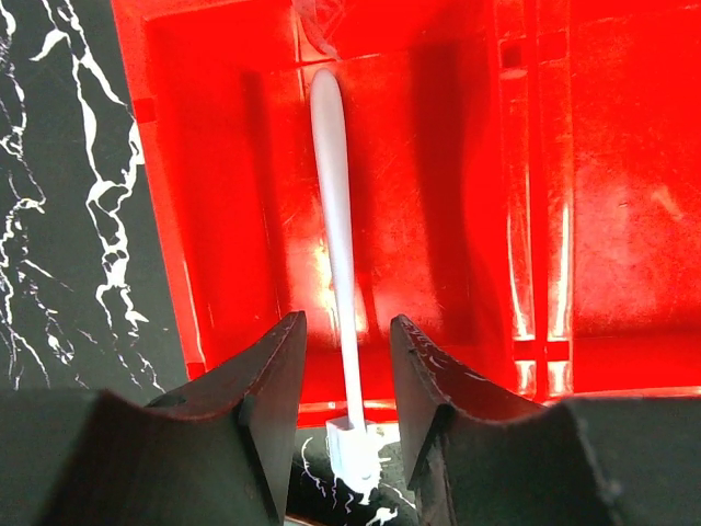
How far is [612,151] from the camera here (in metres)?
0.187

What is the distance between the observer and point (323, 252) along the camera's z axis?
0.213m

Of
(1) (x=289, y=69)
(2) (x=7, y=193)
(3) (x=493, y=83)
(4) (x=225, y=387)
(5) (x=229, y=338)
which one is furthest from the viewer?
(2) (x=7, y=193)

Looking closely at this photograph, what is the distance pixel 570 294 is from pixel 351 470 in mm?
112

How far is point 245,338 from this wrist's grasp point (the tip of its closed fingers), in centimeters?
5.7

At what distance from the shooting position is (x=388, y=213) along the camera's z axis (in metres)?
0.206

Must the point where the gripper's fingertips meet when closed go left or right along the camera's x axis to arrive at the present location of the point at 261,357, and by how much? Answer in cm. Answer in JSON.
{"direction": "left", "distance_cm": 1.9}

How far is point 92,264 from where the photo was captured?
23.6 centimetres

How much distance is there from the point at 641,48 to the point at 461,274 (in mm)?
120

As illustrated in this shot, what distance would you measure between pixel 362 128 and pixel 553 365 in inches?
5.09

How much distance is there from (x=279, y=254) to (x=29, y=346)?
0.171m

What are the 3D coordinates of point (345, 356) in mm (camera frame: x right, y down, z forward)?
(-3, 38, 180)

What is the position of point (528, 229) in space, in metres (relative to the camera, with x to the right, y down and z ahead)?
(0.052, -0.011, 0.126)

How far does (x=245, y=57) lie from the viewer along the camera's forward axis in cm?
16.7

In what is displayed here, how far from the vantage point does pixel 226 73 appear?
0.172 meters

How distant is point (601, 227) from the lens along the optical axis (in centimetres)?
19.4

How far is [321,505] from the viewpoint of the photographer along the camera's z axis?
0.827 feet

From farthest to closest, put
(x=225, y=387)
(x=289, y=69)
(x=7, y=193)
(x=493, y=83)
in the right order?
1. (x=7, y=193)
2. (x=289, y=69)
3. (x=493, y=83)
4. (x=225, y=387)

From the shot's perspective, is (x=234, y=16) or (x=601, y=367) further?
(x=601, y=367)

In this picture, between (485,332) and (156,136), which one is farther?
(485,332)

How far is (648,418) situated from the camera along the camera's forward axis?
3.3cm

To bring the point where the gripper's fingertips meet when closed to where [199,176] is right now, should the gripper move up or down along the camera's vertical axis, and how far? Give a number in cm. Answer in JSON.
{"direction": "up", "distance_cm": 5.2}

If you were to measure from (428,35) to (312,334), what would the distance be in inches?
5.84

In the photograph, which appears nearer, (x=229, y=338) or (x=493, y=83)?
(x=493, y=83)

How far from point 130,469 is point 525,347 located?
11.9 centimetres

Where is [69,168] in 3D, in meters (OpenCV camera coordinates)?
(-0.150, -0.053, 0.225)

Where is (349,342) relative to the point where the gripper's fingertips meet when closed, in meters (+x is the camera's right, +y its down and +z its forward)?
(0.001, 0.012, 0.030)
